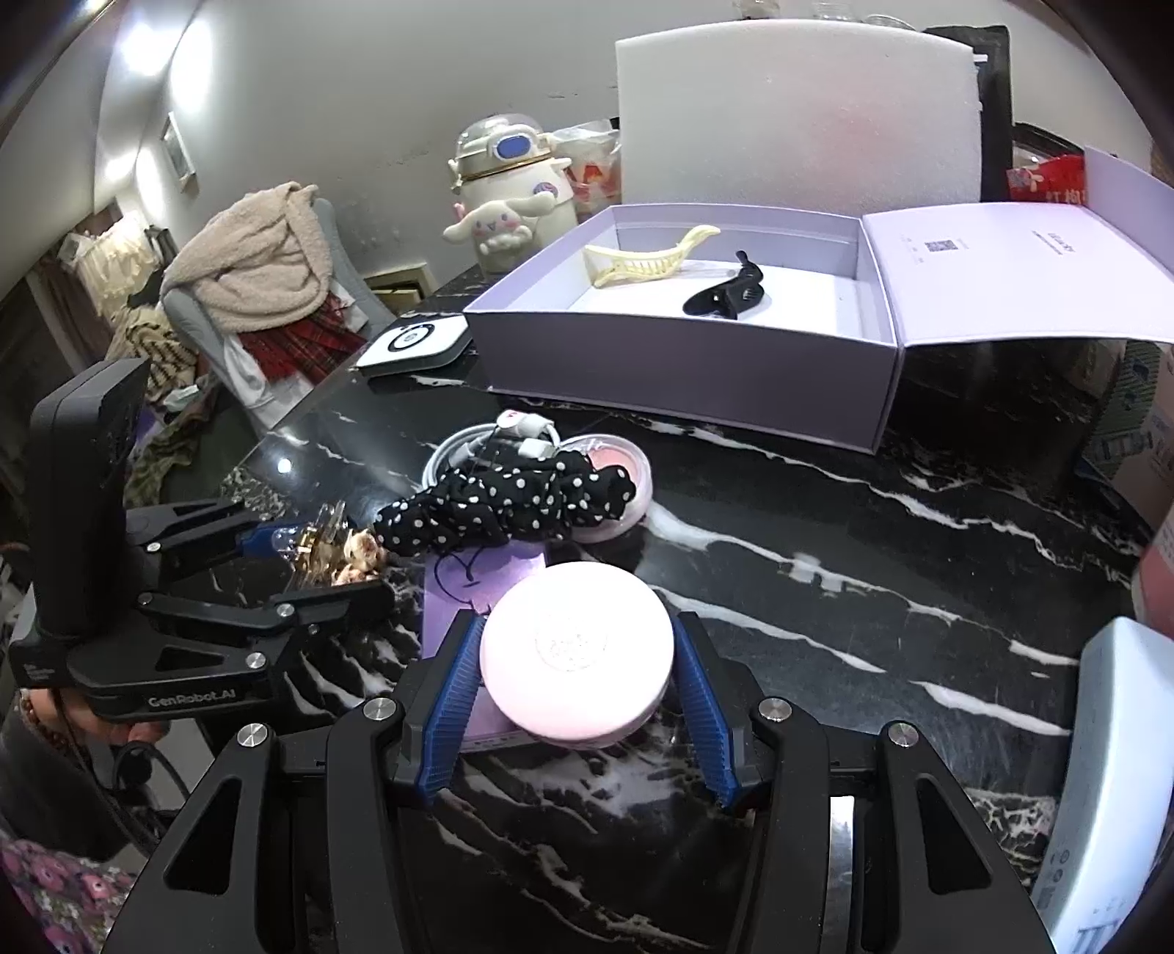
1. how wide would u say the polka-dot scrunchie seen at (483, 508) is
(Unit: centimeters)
About 2.7 centimeters across.
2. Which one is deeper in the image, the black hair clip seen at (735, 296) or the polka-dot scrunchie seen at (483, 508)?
Probably the black hair clip.
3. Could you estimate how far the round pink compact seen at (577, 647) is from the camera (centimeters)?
That's 10.6 centimeters.
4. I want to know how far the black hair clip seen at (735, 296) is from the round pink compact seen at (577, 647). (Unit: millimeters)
About 253 millimeters.
